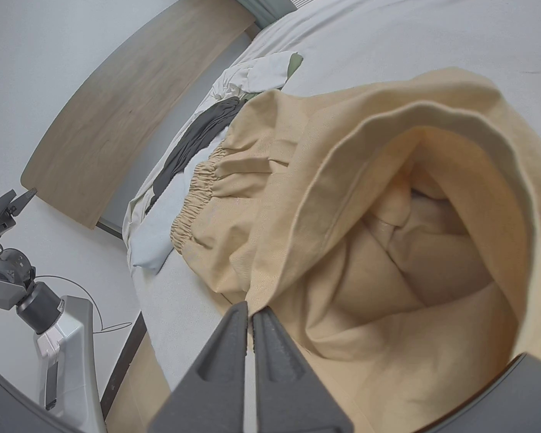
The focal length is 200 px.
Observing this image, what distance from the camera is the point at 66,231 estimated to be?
2.045ft

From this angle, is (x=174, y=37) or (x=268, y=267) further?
(x=174, y=37)

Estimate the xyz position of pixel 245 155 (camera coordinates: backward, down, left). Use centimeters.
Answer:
(-18.1, -5.8, 2.4)

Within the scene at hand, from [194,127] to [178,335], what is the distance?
0.463 meters

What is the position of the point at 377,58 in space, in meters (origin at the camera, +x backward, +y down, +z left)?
(-0.218, -0.220, -0.160)

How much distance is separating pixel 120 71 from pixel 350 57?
91.3 cm

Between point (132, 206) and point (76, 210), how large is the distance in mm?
283

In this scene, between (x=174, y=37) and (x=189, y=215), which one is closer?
(x=189, y=215)

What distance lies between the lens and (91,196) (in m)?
0.618

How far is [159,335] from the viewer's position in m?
0.245

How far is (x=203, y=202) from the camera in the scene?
0.654 ft

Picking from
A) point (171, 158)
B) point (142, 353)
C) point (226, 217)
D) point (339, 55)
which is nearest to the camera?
point (226, 217)

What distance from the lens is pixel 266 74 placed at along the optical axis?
1.265ft

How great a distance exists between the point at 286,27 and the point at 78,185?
1107 millimetres

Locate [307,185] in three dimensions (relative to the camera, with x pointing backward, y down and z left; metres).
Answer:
(-0.092, -0.014, -0.017)

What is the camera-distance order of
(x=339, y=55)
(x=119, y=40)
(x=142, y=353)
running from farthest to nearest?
(x=142, y=353)
(x=119, y=40)
(x=339, y=55)

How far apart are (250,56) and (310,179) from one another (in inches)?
36.30

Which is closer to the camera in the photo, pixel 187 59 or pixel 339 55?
pixel 339 55

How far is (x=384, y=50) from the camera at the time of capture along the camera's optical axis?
0.214 metres

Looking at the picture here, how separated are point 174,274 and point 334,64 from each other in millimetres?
436

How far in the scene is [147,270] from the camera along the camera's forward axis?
358mm

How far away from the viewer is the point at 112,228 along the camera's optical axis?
2.300ft

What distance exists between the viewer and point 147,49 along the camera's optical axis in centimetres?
61.7
